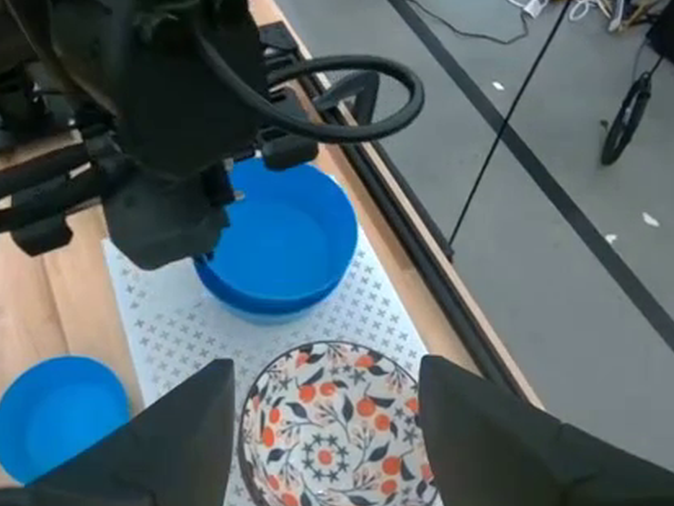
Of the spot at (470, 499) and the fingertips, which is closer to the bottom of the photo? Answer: the spot at (470, 499)
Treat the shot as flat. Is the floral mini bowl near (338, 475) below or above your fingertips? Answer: below
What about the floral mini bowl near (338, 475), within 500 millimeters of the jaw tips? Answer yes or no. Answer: yes
